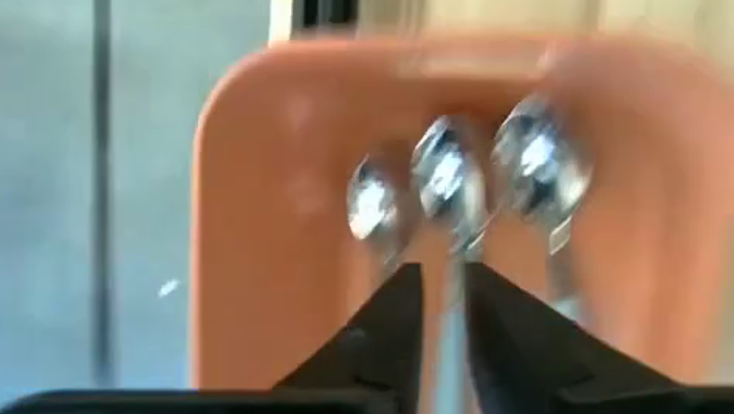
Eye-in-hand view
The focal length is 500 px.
**Question:** For point [3, 10] and point [245, 248], which is farther from the camera? Reply in plain English.
**Answer:** Point [3, 10] is the farther one.

**Question:** For point [123, 157] and the thin silver spoon handle located at [442, 343], which is farther from the camera? Reply in plain English.
**Answer:** Point [123, 157] is the farther one.

**Question:** For point [538, 231] and point [406, 337], which is farther from the camera? Reply in plain English.
**Answer:** Point [538, 231] is the farther one.

